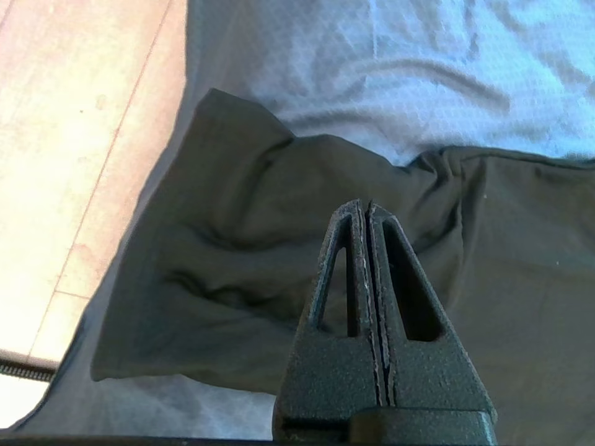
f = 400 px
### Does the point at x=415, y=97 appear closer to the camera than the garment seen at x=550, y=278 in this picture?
yes

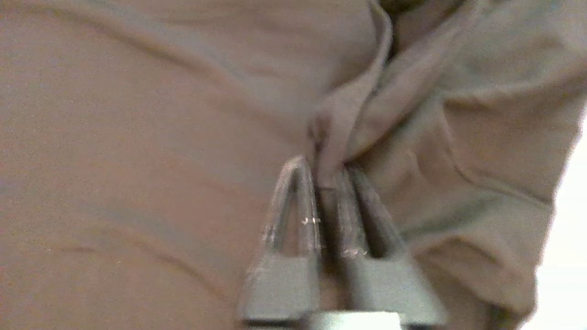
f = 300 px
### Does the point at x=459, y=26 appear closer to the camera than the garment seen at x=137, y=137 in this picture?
yes

